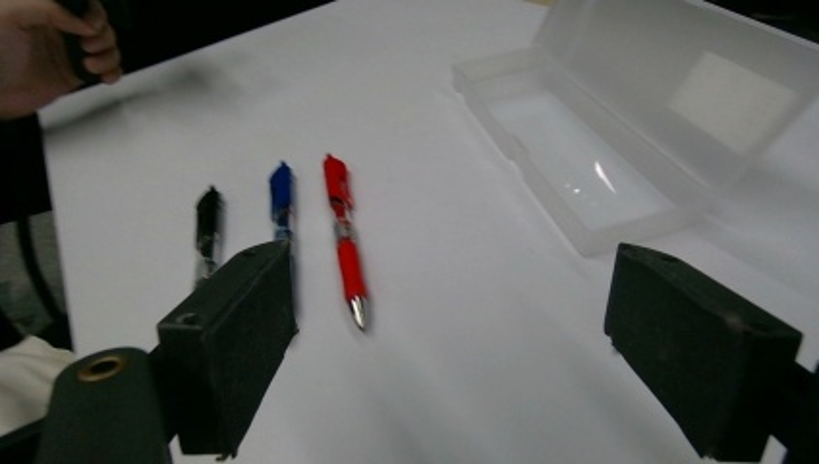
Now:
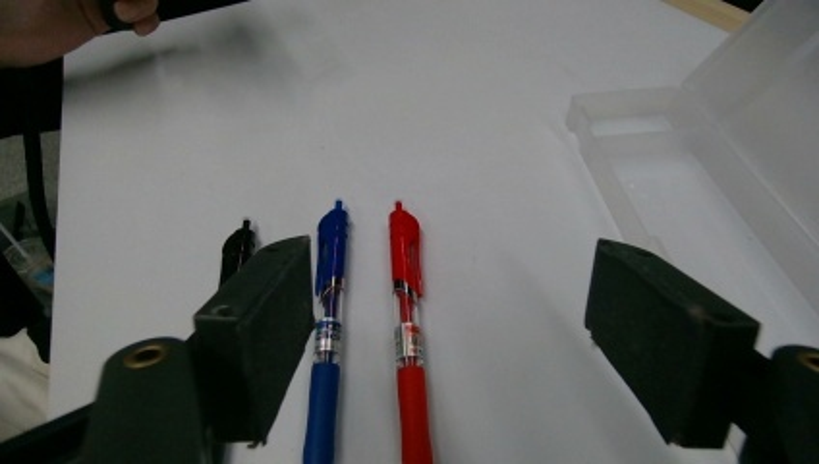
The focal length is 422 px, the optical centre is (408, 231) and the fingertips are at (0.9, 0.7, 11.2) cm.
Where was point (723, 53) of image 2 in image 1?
[551, 18]
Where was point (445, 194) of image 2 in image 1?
[364, 145]
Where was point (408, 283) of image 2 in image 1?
[339, 197]
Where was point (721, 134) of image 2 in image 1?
[562, 71]
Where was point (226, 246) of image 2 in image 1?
[200, 204]
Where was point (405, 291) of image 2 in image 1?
[338, 203]
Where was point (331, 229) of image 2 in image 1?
[279, 180]
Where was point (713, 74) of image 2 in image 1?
[548, 32]
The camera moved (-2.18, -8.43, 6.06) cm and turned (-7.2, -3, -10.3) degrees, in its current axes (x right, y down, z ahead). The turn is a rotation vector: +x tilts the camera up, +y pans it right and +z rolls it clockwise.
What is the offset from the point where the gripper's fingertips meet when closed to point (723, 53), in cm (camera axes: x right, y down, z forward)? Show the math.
In image 1: (551, 18)
Lens distortion: small
Corrected for the turn = (551, 18) rotated by (7.2, 3, 10.3) degrees = (632, -24)
Shift in x = 632 - 723 = -91 px
Pixels from centre = 632 - 408 = 224 px
Depth = (focal length * move right - pixels from centre * move ahead) / shift = (422 * (-2.18) - 224 * 6.06) / (-91) = (-919.96 - 1357.44) / (-91) = -2277.4 / (-91) = 25.0 cm
Right of the camera: about 18.9 cm
Down from the camera: about -10.8 cm
From the fingertips = (right, down, depth) - fingertips = (18.9, -10.8, 25.0) - (0.9, 0.7, 11.2) = (18.0, -11.5, 13.8) cm
Would the fingertips close on that exact spot? no
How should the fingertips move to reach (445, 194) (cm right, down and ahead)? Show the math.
In image 1: (364, 145)
Lens distortion: small
Corrected for the turn = (364, 145) rotated by (7.2, 3, 10.3) degrees = (406, 84)
Shift in y = 84 - 194 = -110 px
Pixels from centre = 84 - 231 = -147 px
Depth = (focal length * move down - pixels from centre * move ahead) / shift = (422 * (-8.43) - (-147) * 6.06) / (-110) = (-3557.46 - (-890.82)) / (-110) = -2666.64 / (-110) = 24.2 cm
Right of the camera = (x - centre x) * depth / focal length = (445 - 408) * 24.2 / 422 = 2.1 cm
Down from the camera = (y - centre y) * depth / focal length = (194 - 231) * 24.2 / 422 = -2.1 cm
From the fingertips = (right, down, depth) - fingertips = (2.1, -2.1, 24.2) - (0.9, 0.7, 11.2) = (1.2, -2.8, 13.0) cm
Would the fingertips close on that exact spot? no
